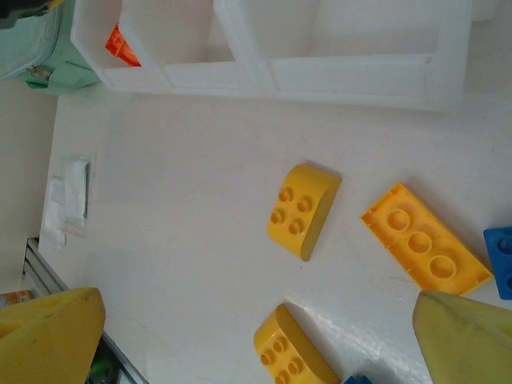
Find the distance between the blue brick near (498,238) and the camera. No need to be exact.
14 centimetres.
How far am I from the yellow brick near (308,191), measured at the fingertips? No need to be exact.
12 centimetres.
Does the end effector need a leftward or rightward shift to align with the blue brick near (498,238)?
Right.
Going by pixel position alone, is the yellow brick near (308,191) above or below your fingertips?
Above.
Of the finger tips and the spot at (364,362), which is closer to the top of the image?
The finger tips.
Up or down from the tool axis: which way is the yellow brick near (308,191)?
Down.
